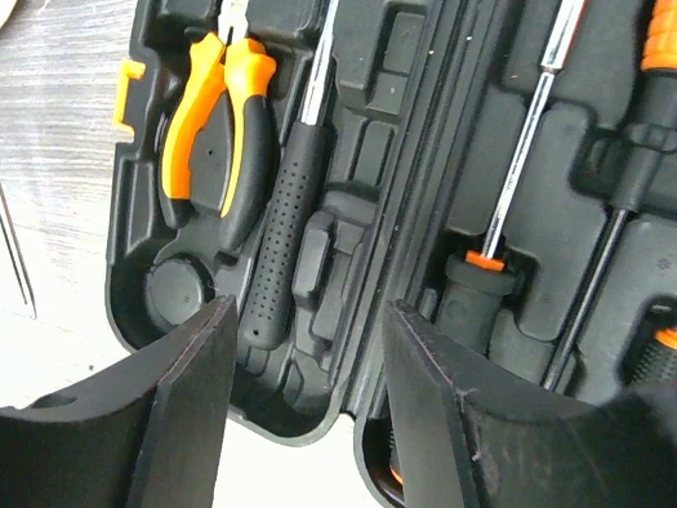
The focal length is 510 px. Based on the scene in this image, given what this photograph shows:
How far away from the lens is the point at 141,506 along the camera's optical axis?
2.70 inches

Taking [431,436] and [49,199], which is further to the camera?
[49,199]

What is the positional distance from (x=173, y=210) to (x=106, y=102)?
98 millimetres

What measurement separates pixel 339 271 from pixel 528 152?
86 millimetres

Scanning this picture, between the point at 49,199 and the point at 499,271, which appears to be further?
the point at 49,199

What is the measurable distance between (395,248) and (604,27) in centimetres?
10.1

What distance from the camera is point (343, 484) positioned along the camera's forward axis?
252 millimetres

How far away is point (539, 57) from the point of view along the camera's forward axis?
0.569 ft

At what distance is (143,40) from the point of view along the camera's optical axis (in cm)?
22.7

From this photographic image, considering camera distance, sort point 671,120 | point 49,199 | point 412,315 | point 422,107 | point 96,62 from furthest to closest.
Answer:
point 49,199 → point 96,62 → point 422,107 → point 671,120 → point 412,315

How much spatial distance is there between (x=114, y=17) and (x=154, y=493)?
281 mm

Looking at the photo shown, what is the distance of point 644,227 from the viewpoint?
163 millimetres

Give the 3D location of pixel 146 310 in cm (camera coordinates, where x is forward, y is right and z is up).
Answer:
(27.4, -10.6, -3.1)

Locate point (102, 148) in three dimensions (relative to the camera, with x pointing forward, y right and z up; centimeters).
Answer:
(29.3, -14.0, 6.2)

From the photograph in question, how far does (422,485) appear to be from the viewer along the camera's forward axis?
0.097m

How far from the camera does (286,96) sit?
227 millimetres

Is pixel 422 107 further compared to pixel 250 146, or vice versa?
pixel 250 146

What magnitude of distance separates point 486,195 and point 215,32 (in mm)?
141

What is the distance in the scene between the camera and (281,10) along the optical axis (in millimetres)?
204

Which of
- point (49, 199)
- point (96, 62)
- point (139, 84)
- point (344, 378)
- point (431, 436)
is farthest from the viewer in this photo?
point (49, 199)

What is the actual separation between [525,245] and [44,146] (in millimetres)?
296

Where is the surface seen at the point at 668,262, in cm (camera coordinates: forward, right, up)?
(16.1, 10.3, -0.3)

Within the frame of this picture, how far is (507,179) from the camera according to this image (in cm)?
17.9
